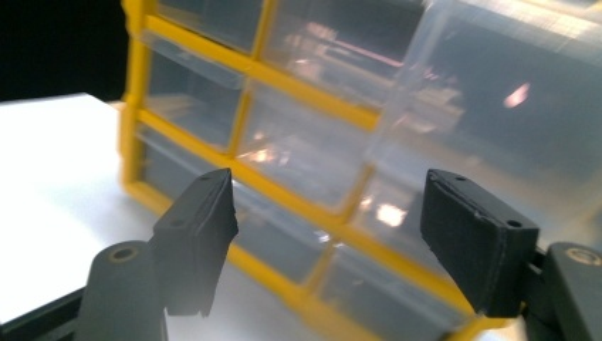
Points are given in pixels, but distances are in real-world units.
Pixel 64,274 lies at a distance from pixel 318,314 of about 23.5 cm.
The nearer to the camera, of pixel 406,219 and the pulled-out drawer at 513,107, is the pulled-out drawer at 513,107.
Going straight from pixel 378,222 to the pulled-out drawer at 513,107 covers 12.3 cm.
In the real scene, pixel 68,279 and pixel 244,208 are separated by 16.6 cm, point to point.
